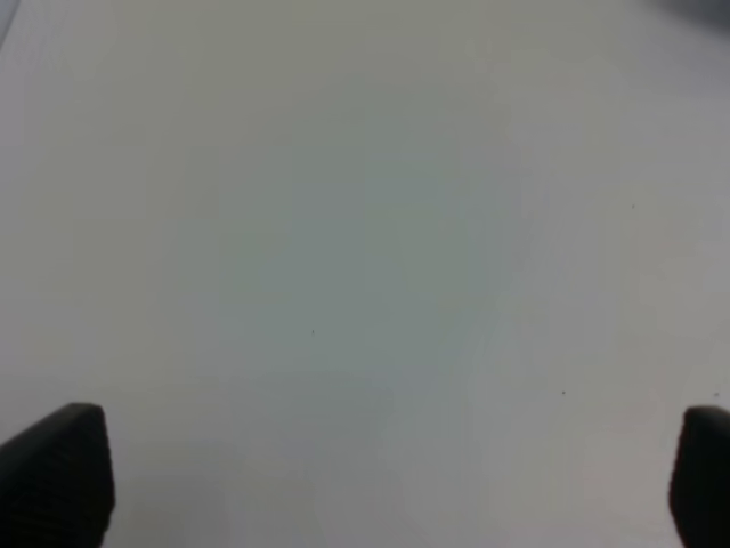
Q1. Compute the depth of point column 90, row 94 in camera coordinates. In centimetres, please.
A1. approx. 44.6 centimetres

Q2. How far is point column 536, row 152 from where the picture was taken (centimetres)?
A2. approx. 44.5 centimetres

Q3. How far is point column 622, row 424 from where the picture was taken (centimetres)?
A3. approx. 35.8 centimetres

Q4. How much distance separates the camera from point column 53, row 168 (centimetres)?
A4. approx. 41.8 centimetres

Q5. Measure the straight-line distance from point column 622, row 424 to point column 342, row 449. In centimetres, please.
A5. approx. 14.4 centimetres

Q6. Looking at this photo, what's the depth of point column 281, row 75 (centimetres)?
A6. approx. 46.2 centimetres

